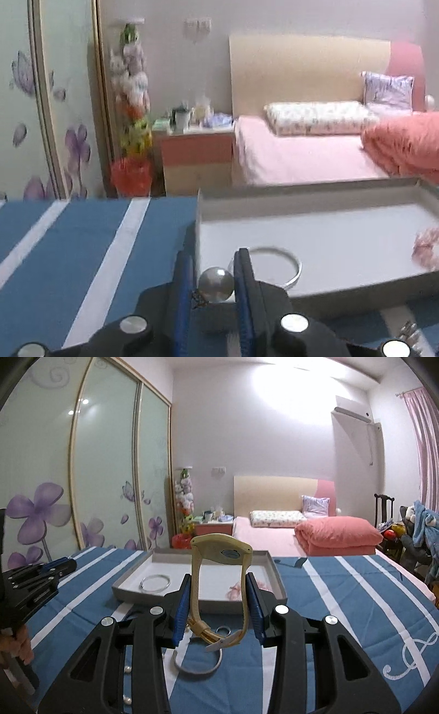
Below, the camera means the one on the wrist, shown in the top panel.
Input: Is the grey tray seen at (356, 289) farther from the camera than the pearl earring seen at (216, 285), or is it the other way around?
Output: The grey tray.
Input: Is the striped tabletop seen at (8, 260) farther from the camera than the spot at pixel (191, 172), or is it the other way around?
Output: The spot at pixel (191, 172).
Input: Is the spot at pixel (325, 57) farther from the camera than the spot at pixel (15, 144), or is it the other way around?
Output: The spot at pixel (325, 57).
